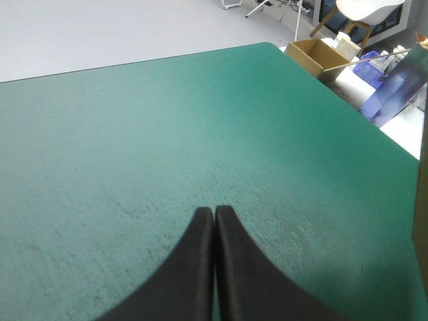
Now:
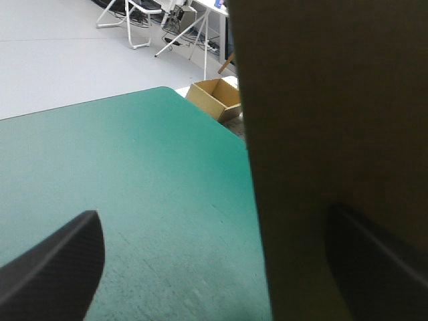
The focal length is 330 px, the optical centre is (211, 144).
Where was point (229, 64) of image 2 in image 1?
[323, 27]
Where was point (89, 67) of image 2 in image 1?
[184, 25]
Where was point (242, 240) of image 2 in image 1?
[343, 193]
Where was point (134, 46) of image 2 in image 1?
[226, 6]
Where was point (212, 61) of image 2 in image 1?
[305, 24]
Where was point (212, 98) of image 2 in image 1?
[309, 59]
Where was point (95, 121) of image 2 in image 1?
[209, 70]
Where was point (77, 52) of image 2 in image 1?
[173, 11]
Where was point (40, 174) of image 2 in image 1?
[169, 110]
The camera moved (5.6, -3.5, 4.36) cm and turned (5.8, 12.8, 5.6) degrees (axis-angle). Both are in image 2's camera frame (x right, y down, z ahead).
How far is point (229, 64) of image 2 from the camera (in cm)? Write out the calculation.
Same point in image 1: (323, 27)
Lens distortion: small
Corrected for the turn = (323, 27) rotated by (-5.8, -12.8, -5.6) degrees = (234, 62)
Parallax in x = 234 - 229 = 5 px, too small to triangulate
Estimated depth ≈ 465.3 cm
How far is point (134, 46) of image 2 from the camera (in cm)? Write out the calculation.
Same point in image 1: (226, 6)
Lens distortion: small
Corrected for the turn = (226, 6) rotated by (-5.8, -12.8, -5.6) degrees = (141, 44)
Parallax in x = 141 - 134 = 7 px, too small to triangulate
Estimated depth ≈ 367.2 cm
